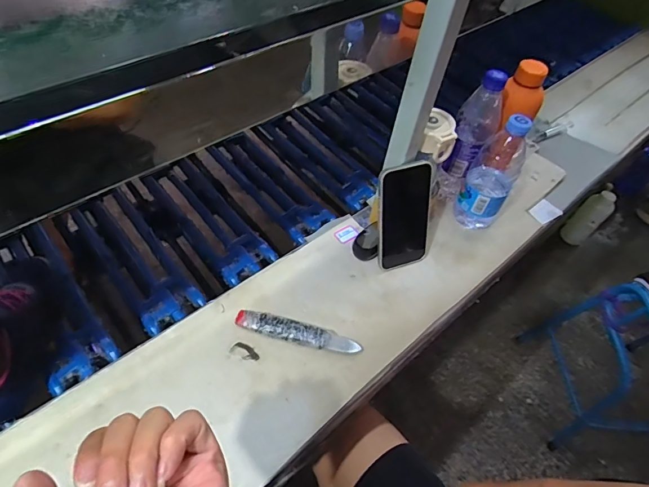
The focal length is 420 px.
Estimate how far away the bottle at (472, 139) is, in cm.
66.8
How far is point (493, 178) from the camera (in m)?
0.622
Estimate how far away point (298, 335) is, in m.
0.551
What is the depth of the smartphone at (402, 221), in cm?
60.6
